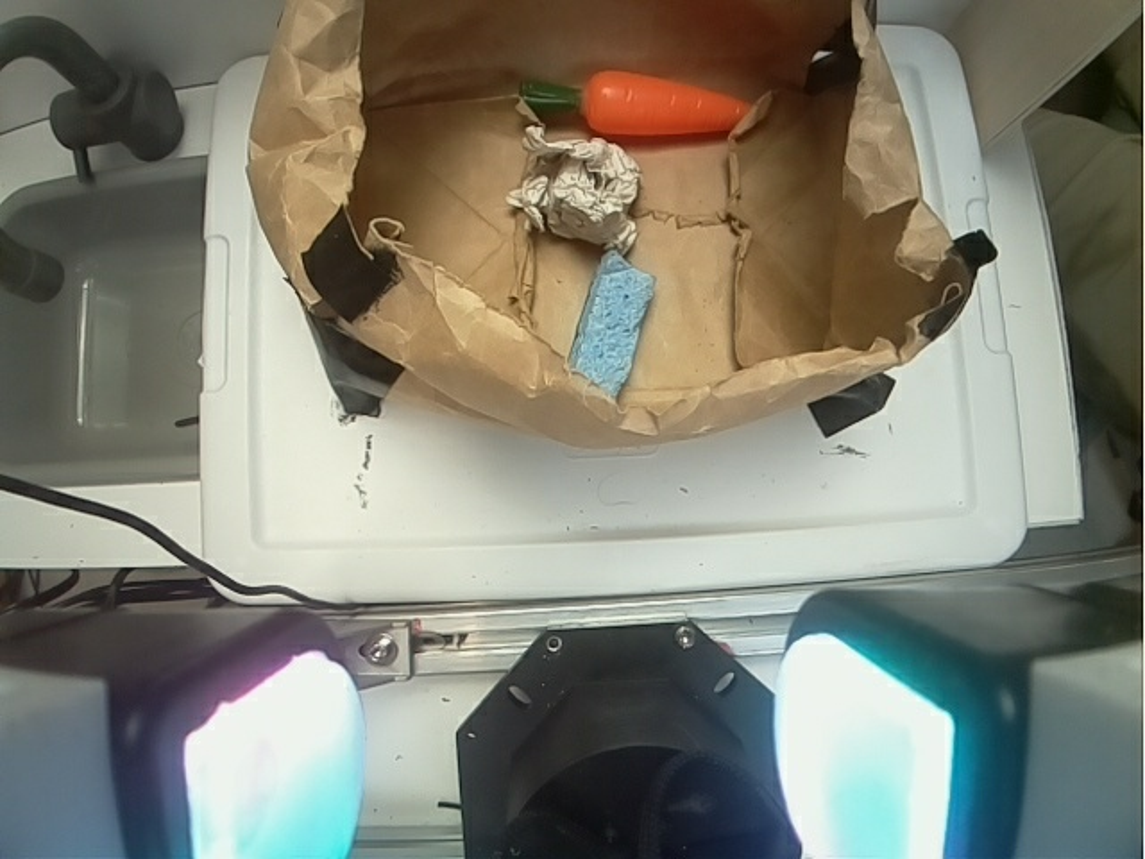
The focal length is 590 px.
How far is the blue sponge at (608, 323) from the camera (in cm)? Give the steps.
Physical span ~ 2.9 cm
Opposite edges: (580, 315), (638, 333)
Span in the image = sqrt((638 - 580)**2 + (333 - 315)**2) = 61 px
Depth = focal length * physical span / span in the image = 590 * 2.9 / 61 = 28.0 cm
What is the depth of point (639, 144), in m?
0.304
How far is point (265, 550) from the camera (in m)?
0.289
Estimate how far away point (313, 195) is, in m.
0.182
